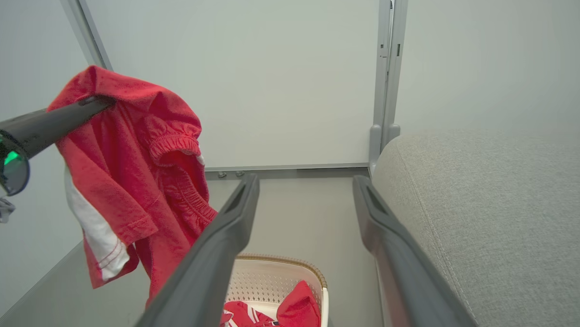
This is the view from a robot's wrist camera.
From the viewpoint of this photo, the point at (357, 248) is 666 millimetres away.
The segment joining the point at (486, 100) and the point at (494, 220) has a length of 677 millimetres.
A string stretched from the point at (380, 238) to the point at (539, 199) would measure 341 millimetres.
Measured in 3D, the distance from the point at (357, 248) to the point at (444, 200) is 396 millimetres.
